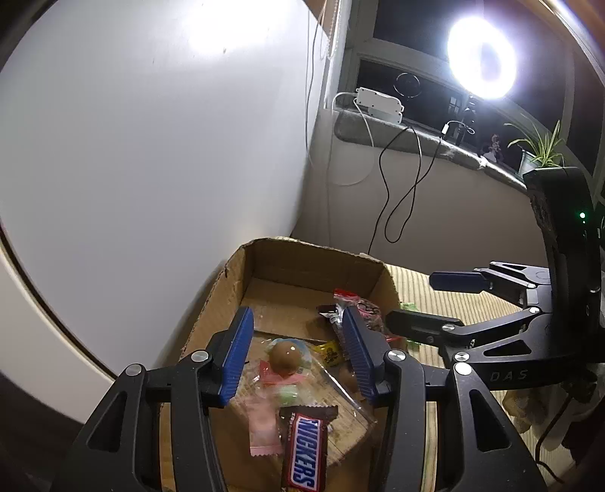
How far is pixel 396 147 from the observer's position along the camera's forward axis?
0.504 m

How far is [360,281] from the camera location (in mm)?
269

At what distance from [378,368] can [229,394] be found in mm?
54

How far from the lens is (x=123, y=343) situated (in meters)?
0.107

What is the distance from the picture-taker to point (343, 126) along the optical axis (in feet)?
1.679

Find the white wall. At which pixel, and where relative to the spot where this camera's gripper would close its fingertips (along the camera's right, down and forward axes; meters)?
(151, 151), offset (-0.081, -0.090, -0.029)

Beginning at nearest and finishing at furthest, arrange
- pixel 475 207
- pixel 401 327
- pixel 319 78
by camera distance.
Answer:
pixel 401 327, pixel 319 78, pixel 475 207

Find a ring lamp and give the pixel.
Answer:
[482,63]

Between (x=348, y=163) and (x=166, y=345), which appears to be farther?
(x=348, y=163)

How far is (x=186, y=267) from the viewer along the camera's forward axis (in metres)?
0.173

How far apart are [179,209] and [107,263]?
68mm

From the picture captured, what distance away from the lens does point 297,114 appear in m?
0.362

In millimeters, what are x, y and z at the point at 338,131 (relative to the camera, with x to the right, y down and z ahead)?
(102, -299, 520)

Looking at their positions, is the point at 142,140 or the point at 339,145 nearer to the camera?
the point at 142,140

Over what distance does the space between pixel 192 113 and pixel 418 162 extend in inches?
21.91

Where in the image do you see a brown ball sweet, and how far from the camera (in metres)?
(284, 356), 0.162 metres

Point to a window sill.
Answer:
[432, 144]

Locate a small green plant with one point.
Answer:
(540, 151)

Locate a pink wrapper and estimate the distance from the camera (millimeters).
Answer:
(262, 427), 124 millimeters

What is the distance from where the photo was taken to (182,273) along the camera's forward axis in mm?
168

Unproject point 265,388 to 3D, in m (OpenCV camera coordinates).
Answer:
(-0.024, 0.102, 0.150)

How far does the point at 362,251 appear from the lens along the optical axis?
70.0cm

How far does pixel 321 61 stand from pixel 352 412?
1.948 feet
